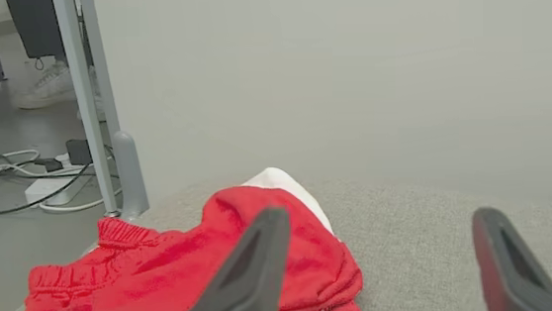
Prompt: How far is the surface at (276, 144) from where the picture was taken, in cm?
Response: 83.1 centimetres or so.

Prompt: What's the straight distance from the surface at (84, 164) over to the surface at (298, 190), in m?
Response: About 1.157 metres, straight-line.

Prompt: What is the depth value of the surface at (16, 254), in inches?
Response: Around 42.4 inches.

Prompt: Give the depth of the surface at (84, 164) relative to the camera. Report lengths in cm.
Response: Approximately 137.0 centimetres.

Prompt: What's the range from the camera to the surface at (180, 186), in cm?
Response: 95.4 centimetres, roughly.

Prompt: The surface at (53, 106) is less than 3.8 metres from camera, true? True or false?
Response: True

